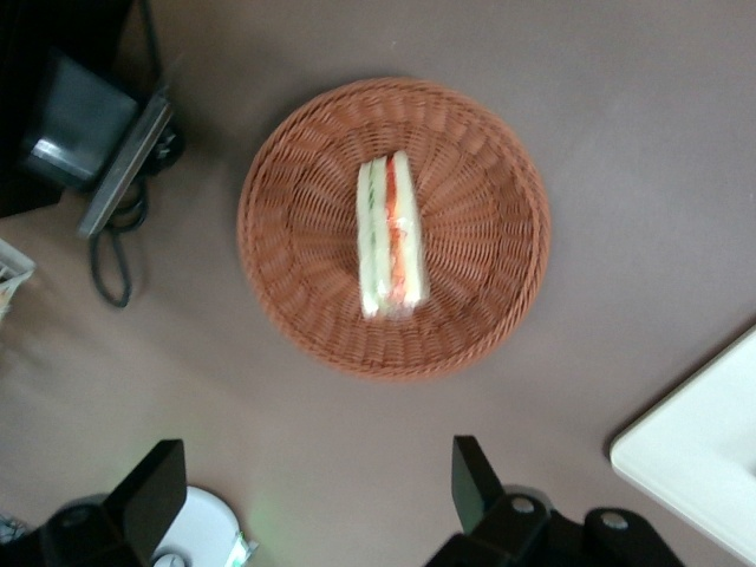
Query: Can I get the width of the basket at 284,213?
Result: about 293 mm
